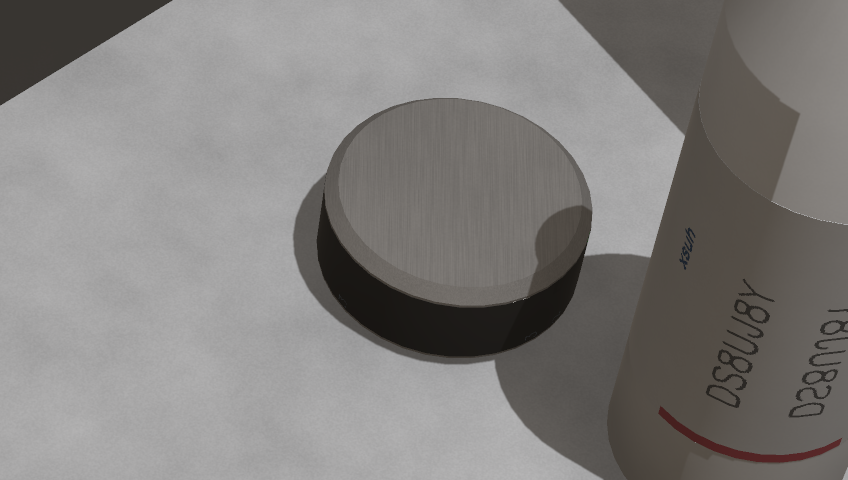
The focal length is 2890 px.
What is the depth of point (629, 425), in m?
0.87
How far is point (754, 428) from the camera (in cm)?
83.5
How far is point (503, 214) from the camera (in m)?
0.90
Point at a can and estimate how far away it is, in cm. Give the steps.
Location: (453, 227)
Opposite edges: (321, 209), (585, 247)
Size in the image = sqrt((585 - 321)^2 + (247 - 209)^2) = 267 px
Actual size ≈ 8.3 cm
Depth = focal length * actual size / size in the image = 2890 * 8.3 / 267 = 89.8 cm
